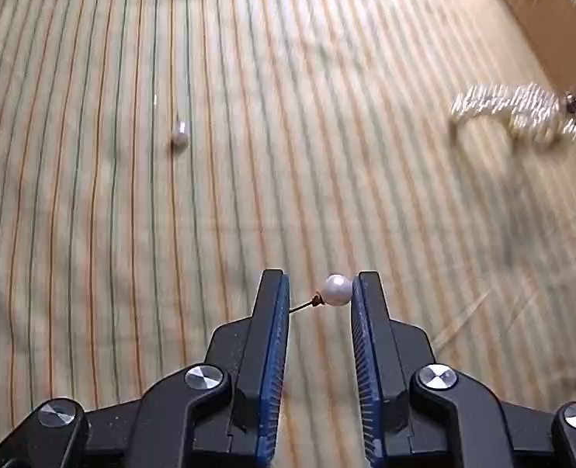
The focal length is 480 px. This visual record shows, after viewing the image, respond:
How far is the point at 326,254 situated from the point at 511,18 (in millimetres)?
239

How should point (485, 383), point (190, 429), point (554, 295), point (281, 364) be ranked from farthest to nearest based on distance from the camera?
1. point (554, 295)
2. point (485, 383)
3. point (281, 364)
4. point (190, 429)

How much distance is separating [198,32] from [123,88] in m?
0.056

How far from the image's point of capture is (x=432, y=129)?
0.798 ft

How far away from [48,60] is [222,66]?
0.098 meters

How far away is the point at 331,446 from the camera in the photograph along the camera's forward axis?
178 mm

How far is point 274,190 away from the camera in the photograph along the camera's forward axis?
0.217m

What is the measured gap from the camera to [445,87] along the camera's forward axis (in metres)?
0.258

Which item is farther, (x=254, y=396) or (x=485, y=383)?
(x=485, y=383)

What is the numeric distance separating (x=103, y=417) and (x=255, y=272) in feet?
0.416

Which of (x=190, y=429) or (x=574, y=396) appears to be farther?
(x=574, y=396)

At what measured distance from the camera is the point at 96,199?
0.667 feet

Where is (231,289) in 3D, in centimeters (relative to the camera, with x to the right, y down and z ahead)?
(-2.3, 2.3, 19.8)

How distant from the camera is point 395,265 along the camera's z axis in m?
0.211

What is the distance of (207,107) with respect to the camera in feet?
0.757

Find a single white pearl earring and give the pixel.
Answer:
(335, 289)

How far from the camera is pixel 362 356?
0.307ft

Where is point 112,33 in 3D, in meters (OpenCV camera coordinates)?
(-0.099, -0.108, 0.237)
